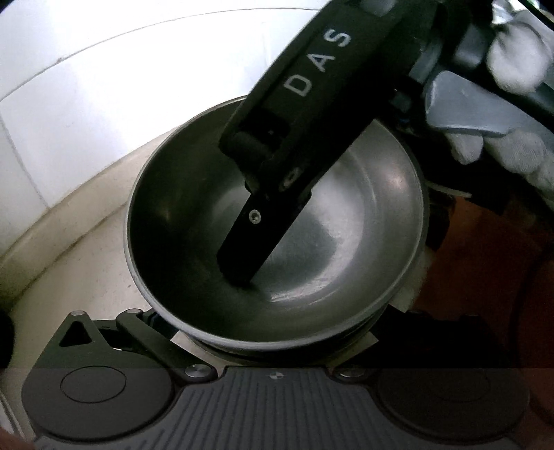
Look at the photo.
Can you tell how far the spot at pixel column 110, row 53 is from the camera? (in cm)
14.6 centimetres
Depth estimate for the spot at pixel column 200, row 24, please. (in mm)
191 millimetres
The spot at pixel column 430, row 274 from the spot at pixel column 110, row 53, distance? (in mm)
308 millimetres
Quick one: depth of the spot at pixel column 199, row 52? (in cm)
21.0 centimetres
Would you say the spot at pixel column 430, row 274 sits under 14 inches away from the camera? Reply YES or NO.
YES
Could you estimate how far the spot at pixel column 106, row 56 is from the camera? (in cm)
14.5 centimetres
